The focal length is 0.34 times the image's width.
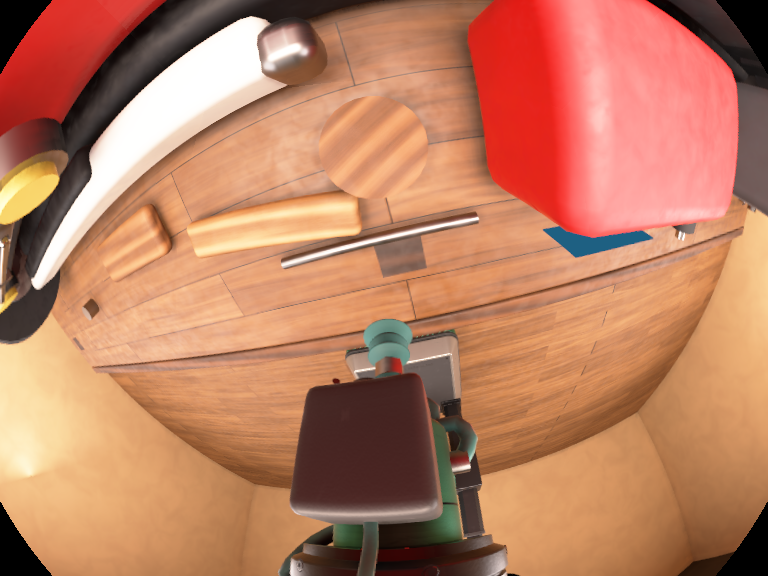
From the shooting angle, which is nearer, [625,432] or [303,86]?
[303,86]

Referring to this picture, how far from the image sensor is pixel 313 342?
2.321 feet

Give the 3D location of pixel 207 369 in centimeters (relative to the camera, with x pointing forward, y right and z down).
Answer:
(146.0, -119.6, 55.2)

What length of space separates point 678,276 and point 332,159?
8.032 feet

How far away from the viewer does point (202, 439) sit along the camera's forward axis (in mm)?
2299

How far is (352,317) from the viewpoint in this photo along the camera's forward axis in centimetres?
65.6

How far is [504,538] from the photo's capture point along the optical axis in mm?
2089

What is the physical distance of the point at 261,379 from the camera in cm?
148.9

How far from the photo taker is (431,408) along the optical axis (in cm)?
9.2

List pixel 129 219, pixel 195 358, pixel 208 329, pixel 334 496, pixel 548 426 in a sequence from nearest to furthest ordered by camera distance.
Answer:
pixel 334 496 → pixel 129 219 → pixel 208 329 → pixel 195 358 → pixel 548 426

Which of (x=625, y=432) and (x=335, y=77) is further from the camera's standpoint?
(x=625, y=432)

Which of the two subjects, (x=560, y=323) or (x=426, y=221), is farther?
(x=560, y=323)

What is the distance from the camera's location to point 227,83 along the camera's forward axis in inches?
8.18

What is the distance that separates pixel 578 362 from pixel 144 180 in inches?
95.39

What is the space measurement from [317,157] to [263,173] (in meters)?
0.12

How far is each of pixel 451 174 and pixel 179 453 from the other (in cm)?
420.2

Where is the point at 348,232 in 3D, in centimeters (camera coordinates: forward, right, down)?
(48.9, -6.7, -10.5)

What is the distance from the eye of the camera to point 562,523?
75.97 inches

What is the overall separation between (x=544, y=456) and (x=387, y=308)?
407.9 cm

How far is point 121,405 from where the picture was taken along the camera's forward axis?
68.42 inches

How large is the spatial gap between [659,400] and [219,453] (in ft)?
20.75

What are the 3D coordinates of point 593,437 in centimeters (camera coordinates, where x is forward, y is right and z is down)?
(273.5, 326.4, 232.9)

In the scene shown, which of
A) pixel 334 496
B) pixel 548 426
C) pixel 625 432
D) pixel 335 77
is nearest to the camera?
pixel 334 496
